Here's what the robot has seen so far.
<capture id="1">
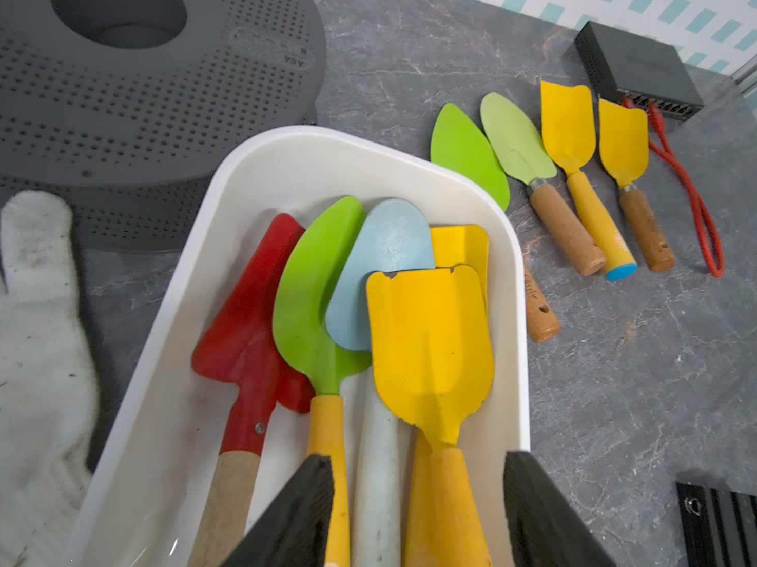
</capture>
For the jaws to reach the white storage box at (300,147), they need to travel 58 mm left, 65 mm up and 124 mm forward.
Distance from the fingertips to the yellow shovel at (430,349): 97 mm.
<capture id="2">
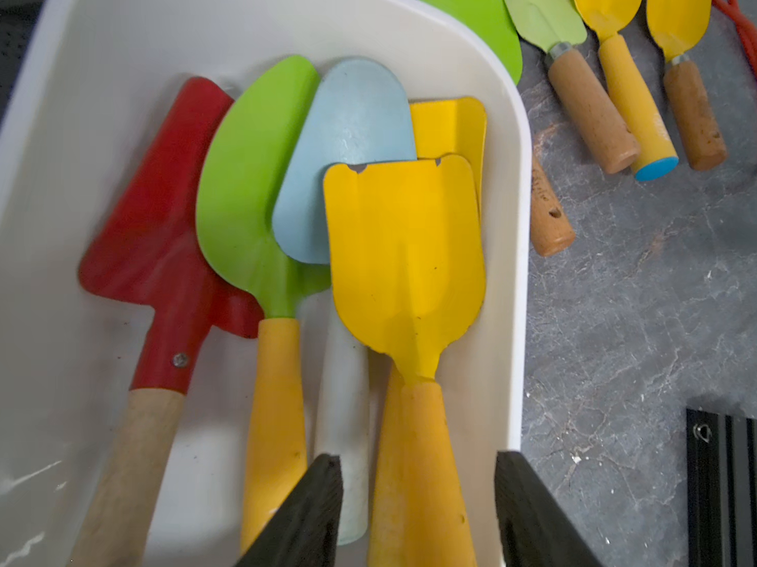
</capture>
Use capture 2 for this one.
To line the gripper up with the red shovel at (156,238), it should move 97 mm left and 43 mm up.
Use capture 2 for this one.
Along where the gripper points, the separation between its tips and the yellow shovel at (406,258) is 77 mm.
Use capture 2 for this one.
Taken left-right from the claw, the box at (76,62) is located 99 mm left.
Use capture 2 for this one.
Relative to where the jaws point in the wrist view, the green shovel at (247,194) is 52 mm up.
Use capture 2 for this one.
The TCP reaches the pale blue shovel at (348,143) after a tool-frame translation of 29 mm left, 70 mm up and 103 mm forward.
